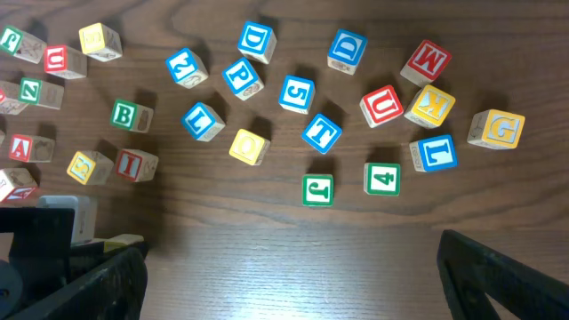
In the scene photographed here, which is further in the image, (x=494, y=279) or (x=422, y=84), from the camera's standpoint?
(x=422, y=84)

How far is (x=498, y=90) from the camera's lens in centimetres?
28.9

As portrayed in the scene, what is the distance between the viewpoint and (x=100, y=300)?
0.074m

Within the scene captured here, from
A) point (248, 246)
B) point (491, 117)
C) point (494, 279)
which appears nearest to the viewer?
point (494, 279)

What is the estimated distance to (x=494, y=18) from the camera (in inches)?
11.42

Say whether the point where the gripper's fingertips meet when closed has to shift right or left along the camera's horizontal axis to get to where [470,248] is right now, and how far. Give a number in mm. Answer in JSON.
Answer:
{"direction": "right", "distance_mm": 52}

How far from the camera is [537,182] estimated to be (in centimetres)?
28.2

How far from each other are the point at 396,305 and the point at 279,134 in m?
0.220

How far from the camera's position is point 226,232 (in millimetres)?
331

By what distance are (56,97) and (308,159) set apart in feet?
1.074

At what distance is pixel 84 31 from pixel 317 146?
30.0cm

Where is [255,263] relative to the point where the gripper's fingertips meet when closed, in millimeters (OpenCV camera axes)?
(-29, 84, 231)

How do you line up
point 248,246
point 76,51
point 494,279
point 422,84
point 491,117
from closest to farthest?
point 494,279, point 491,117, point 422,84, point 248,246, point 76,51

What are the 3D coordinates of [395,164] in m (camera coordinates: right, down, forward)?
(0.108, 0.005, 0.274)

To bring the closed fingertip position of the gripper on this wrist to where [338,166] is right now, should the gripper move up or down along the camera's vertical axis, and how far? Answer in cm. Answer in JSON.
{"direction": "up", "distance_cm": 2.6}

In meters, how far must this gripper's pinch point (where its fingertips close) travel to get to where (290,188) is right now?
0.226

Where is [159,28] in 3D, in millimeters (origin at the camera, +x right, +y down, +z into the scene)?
(-148, -158, 348)

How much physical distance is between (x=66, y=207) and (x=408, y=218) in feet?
1.051

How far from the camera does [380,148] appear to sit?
12.04 inches

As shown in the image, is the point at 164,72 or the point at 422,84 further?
the point at 164,72

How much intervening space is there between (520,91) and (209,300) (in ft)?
1.316

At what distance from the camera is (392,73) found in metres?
0.305

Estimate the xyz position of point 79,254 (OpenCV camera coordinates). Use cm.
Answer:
(-18.1, 8.6, 25.5)

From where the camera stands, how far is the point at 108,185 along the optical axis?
1.171 ft

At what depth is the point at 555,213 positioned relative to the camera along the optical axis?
279 millimetres

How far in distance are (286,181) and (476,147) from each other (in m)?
0.199

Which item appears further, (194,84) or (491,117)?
(194,84)
